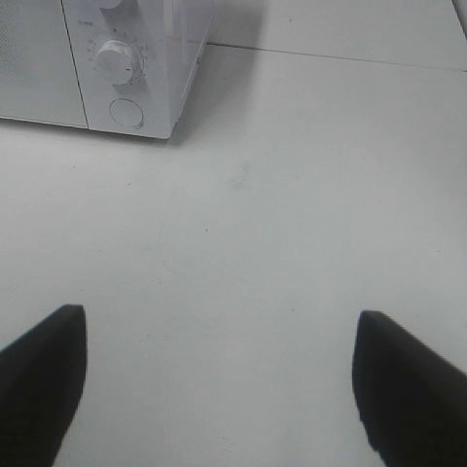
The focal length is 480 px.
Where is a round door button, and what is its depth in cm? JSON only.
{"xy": [125, 111], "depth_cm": 51.1}
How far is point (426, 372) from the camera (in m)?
0.091
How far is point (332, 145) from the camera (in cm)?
55.1
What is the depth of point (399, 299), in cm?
41.4
